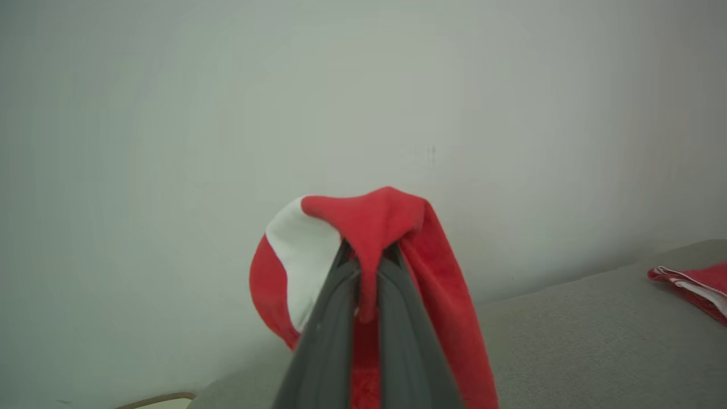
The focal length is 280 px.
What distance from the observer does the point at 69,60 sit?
0.302m

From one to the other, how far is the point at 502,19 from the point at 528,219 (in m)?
0.342

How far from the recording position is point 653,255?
0.621 m

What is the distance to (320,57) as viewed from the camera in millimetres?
355

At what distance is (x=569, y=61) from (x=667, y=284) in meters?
0.412

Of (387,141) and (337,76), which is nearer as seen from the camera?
(337,76)

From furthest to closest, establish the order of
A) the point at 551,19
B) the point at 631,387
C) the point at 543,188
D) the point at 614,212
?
1. the point at 614,212
2. the point at 543,188
3. the point at 551,19
4. the point at 631,387

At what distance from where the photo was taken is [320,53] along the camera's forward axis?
35.2cm

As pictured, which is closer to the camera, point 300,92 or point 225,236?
point 300,92

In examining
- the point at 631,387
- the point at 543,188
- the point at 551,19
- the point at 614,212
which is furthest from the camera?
the point at 614,212

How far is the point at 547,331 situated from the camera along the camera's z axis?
39.0 centimetres

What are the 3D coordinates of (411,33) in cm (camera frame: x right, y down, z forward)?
(6.9, -21.5, 36.6)

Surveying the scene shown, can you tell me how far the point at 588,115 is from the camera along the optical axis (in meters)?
0.461

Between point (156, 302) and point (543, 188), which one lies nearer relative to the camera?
point (156, 302)

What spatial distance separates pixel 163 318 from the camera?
446 mm

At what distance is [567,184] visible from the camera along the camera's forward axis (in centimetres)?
50.4

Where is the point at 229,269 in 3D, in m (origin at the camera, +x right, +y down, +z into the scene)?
(-0.204, 0.116, 0.437)

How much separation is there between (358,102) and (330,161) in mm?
91

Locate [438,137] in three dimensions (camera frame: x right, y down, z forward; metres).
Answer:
(0.119, -0.089, 0.423)

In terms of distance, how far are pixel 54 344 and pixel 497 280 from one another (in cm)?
79.5

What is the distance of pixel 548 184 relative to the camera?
0.496 meters

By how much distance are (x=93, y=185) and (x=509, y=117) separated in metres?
0.600

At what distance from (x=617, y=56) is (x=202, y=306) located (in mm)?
793
